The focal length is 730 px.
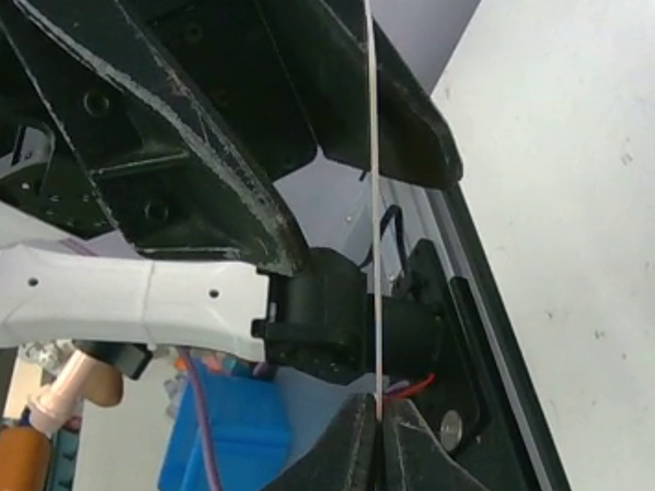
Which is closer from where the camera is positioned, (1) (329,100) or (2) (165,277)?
(1) (329,100)

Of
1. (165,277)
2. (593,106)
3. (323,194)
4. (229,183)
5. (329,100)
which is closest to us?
(229,183)

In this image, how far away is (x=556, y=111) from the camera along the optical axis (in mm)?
503

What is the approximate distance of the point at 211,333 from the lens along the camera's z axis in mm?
502

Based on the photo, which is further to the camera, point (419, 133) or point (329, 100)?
point (329, 100)

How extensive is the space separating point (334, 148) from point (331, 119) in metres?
0.01

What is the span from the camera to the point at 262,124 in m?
0.21

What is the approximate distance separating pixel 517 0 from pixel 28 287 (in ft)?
1.40

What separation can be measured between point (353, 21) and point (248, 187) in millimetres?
46

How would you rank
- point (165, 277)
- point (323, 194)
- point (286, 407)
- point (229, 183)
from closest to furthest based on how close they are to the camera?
1. point (229, 183)
2. point (165, 277)
3. point (323, 194)
4. point (286, 407)

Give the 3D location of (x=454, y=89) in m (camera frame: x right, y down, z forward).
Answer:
(0.116, -0.141, 0.669)

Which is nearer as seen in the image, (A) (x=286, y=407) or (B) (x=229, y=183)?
(B) (x=229, y=183)

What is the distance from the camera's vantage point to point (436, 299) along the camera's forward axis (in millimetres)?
584

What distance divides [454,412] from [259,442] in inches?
15.03

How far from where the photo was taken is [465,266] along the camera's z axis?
1.875 feet

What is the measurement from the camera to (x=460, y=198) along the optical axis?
61.2 centimetres

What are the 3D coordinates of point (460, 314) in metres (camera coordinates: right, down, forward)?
(0.102, 0.053, 0.547)

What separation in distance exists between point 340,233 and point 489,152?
1.068ft

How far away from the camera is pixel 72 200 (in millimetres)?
331

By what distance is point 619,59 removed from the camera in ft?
1.48

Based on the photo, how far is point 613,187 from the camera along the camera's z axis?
1.404 ft

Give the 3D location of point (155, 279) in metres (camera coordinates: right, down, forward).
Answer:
(-0.116, 0.024, 0.508)

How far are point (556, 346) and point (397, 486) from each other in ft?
1.23
